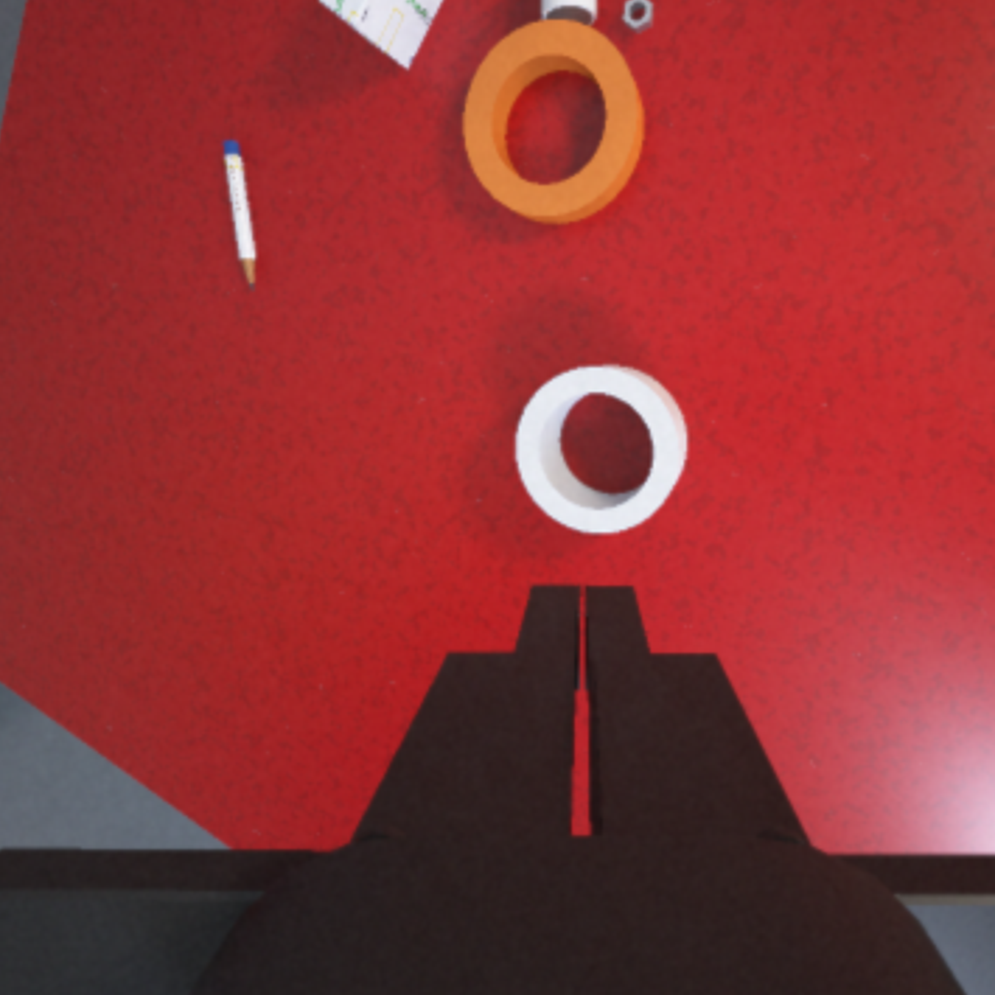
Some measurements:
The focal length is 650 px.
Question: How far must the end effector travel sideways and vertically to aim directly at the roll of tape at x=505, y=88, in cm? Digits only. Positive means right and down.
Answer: [-5.0, -24.7]

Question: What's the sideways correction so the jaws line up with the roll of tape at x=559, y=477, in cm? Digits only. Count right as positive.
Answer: -1.7

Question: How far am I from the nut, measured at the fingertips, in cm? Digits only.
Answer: 40.3

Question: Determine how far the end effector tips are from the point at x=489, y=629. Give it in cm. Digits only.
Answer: 37.3

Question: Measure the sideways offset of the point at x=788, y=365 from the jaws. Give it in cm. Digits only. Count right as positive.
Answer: +13.4

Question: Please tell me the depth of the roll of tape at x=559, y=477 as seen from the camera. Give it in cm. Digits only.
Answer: 44.4

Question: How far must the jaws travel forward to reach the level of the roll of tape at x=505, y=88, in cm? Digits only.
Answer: 29.4

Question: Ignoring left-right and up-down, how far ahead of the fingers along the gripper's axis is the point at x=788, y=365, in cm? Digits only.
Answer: 27.6

